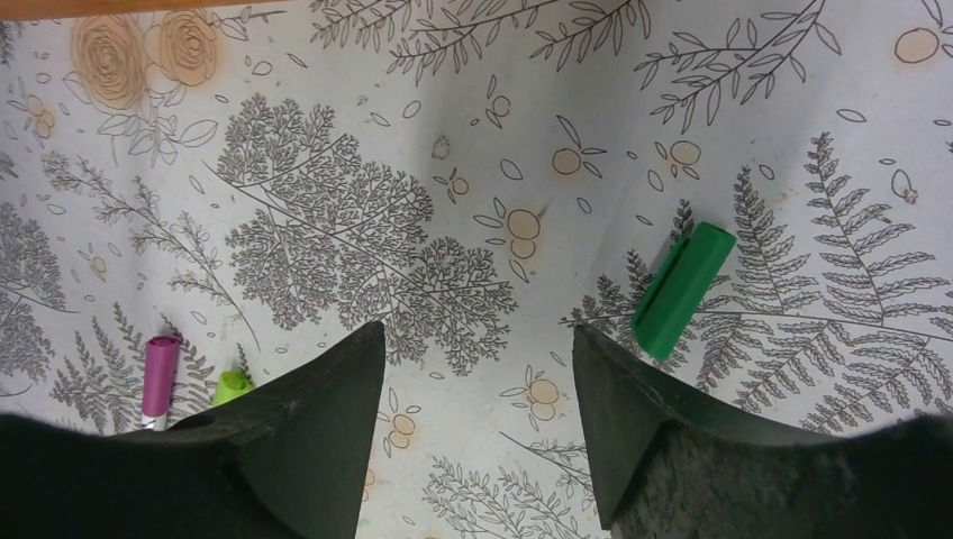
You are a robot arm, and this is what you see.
Q1. If the image were spun half a turn in its own plane, would the lime green cap at (229, 382) lie to the left or right of the dark green pen cap at (677, 291)?
A1. right

Q2. Suppose the lime green cap at (229, 382) is centered in the frame; which way should the camera turn to center the dark green pen cap at (677, 291) instead, right or left?
A2. right

Q3. If a background remover erased everything farther away than the nearer of the dark green pen cap at (677, 291) and the lime green cap at (229, 382), would the dark green pen cap at (677, 291) be erased?
A3. no

